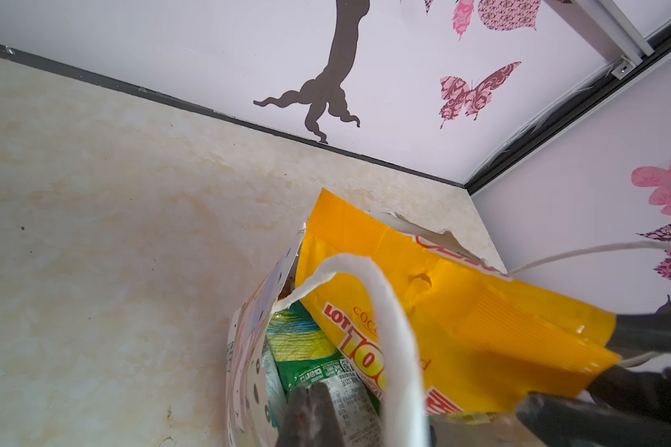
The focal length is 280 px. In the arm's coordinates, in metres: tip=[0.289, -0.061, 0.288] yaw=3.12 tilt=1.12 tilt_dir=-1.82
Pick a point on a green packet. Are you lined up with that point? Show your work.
Green packet: at (309, 361)
Where the gripper would land if lowered straight down: (196, 439)
Offset right in the image ≈ 0.046 m
Offset up in the image ≈ 0.038 m
Image right, in the arm's axes = (cos(yaw), sin(yaw)) = (cos(3.12), sin(3.12)) = (-1.000, 0.022)
Image up, in the arm's axes = (-sin(yaw), cos(yaw)) = (-0.022, -1.000)
Move = offset right · image right + offset up · image up = 0.046 · (-1.000, 0.022) + 0.038 · (-0.022, -1.000) = (-0.047, -0.037) m
Target = tip + move = (0.289, -0.061) + (-0.047, -0.037) = (0.242, -0.098) m
Distance to move = √((-0.047)² + (-0.037)²) = 0.060 m
Lined up (within 0.02 m)? 0.060 ≥ 0.02, so no
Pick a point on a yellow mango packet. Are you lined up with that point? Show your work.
Yellow mango packet: at (510, 340)
Where the gripper would land if lowered straight down: (196, 439)
Offset right in the image ≈ 0.086 m
Offset up in the image ≈ 0.024 m
Image right, in the arm's axes = (cos(yaw), sin(yaw)) = (cos(3.12), sin(3.12)) = (-1.000, 0.022)
Image up, in the arm's axes = (-sin(yaw), cos(yaw)) = (-0.022, -1.000)
Move = offset right · image right + offset up · image up = 0.086 · (-1.000, 0.022) + 0.024 · (-0.022, -1.000) = (-0.087, -0.022) m
Target = tip + move = (0.289, -0.061) + (-0.087, -0.022) = (0.202, -0.083) m
Distance to move = √((-0.087)² + (-0.022)²) = 0.090 m
Lined up (within 0.02 m)? 0.090 ≥ 0.02, so no
